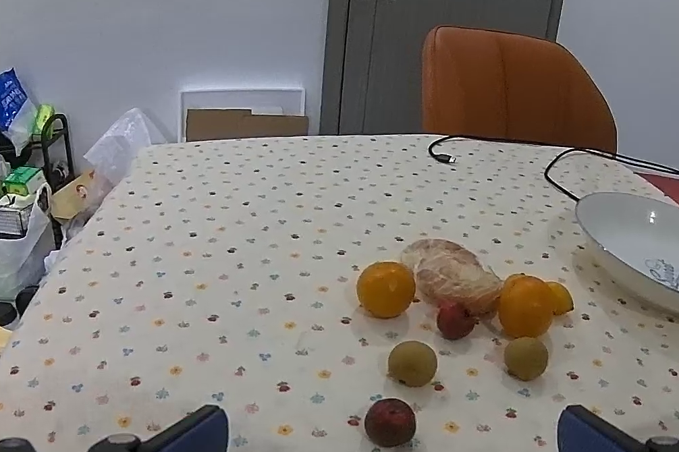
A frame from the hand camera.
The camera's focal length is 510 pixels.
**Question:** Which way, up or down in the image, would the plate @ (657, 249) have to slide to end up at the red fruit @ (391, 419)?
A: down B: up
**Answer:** A

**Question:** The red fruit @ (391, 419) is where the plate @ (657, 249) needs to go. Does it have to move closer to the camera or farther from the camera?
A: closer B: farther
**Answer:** A

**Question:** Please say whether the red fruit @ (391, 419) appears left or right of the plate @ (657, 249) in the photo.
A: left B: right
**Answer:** A

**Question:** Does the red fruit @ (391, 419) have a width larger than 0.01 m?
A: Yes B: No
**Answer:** A

